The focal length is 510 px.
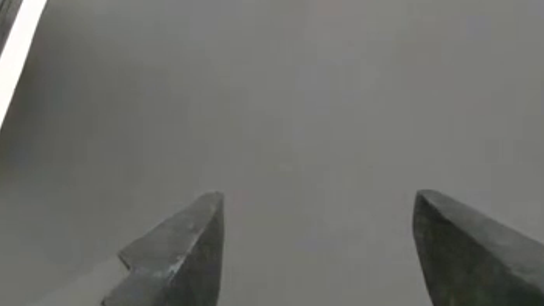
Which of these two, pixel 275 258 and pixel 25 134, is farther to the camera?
pixel 25 134

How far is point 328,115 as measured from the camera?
0.265 m

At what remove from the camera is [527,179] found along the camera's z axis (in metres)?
0.244

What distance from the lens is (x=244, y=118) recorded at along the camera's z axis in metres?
0.267

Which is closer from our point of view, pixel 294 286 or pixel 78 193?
pixel 294 286

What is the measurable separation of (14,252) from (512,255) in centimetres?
22.7

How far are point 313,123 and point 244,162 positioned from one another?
42 millimetres

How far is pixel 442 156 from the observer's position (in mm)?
252

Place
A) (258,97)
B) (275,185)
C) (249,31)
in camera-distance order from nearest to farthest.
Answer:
(275,185) → (258,97) → (249,31)

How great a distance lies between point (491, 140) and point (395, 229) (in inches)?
2.79

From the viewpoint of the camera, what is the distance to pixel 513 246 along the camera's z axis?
77mm

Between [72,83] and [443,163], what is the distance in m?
0.206

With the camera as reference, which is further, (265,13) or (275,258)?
(265,13)

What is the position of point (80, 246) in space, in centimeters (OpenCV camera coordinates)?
(-9.0, 4.3, 23.7)

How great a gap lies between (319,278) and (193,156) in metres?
0.087

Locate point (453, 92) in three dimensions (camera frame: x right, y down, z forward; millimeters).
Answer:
(97, -33, 269)

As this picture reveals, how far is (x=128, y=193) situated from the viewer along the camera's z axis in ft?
0.817

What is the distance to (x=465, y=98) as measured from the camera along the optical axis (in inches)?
10.52

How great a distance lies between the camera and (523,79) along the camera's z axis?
0.271m

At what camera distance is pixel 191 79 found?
280 mm

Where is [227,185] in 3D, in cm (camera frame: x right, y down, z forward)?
(-2.2, 1.6, 24.9)

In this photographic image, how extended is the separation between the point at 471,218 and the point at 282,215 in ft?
0.510

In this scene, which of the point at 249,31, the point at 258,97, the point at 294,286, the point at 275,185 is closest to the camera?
the point at 294,286
